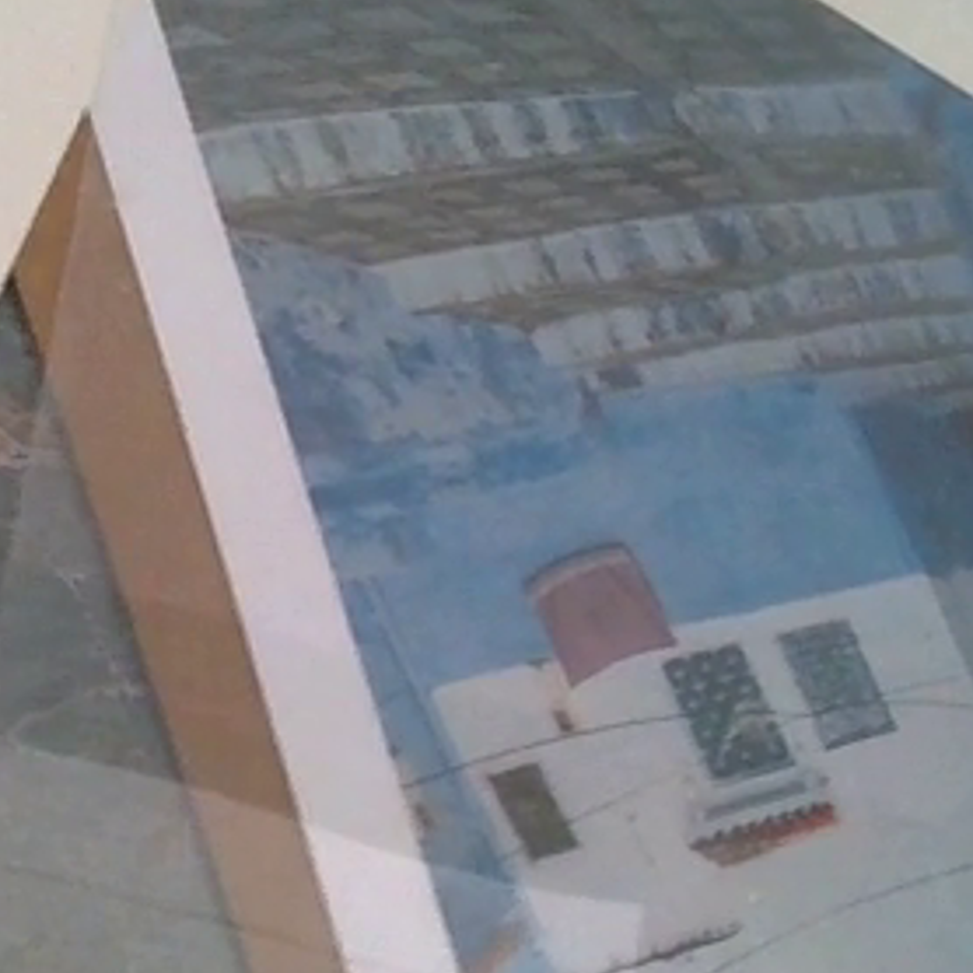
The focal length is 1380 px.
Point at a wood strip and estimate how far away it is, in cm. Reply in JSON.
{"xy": [78, 274], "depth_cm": 19.9}
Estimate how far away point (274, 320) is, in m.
0.209
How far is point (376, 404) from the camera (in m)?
0.212
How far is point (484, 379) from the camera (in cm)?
22.1
